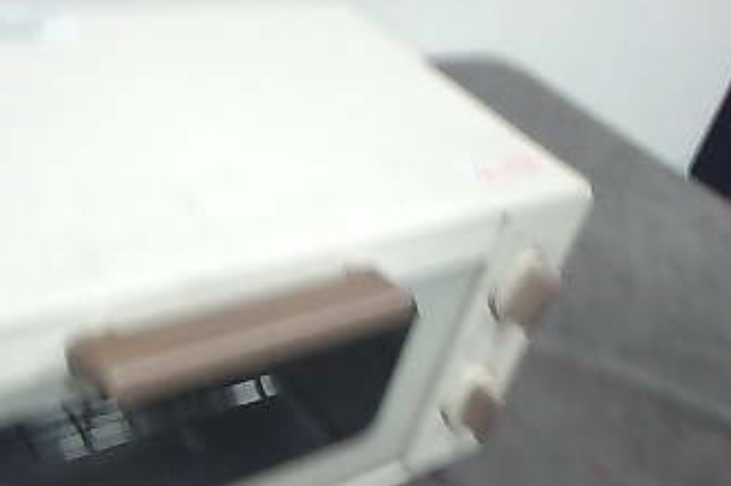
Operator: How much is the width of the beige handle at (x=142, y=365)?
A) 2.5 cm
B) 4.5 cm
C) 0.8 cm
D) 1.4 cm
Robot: A
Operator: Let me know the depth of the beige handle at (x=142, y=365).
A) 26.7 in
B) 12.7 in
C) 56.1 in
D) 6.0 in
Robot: B
